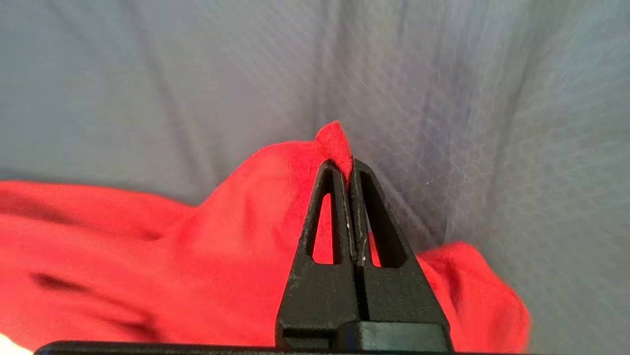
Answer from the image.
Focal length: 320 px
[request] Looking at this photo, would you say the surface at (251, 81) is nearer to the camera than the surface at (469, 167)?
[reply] nope
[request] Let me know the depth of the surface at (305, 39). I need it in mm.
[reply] about 208 millimeters
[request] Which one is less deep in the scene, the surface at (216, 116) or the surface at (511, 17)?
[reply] the surface at (511, 17)
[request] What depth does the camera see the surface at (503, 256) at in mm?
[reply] about 178 millimeters
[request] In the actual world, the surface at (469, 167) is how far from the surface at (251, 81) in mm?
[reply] about 150 millimeters
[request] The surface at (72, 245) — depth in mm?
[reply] about 217 millimeters
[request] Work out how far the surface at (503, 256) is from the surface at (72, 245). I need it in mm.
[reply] about 278 millimeters
